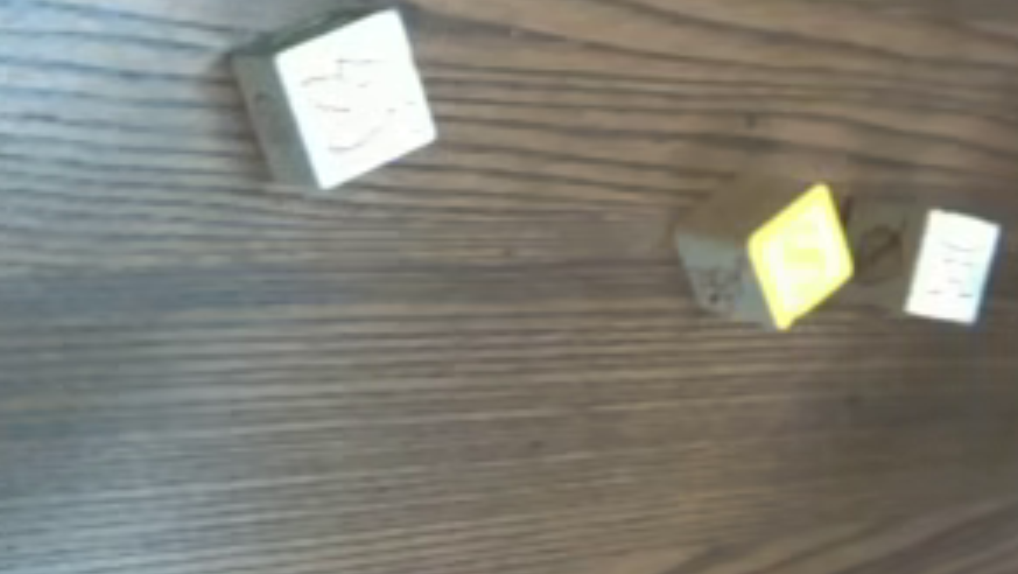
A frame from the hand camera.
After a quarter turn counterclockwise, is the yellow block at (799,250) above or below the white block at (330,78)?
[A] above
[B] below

[A]

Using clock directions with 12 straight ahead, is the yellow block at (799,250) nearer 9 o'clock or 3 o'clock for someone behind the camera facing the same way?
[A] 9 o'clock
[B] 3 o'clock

[B]

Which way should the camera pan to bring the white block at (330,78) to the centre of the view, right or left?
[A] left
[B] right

[A]

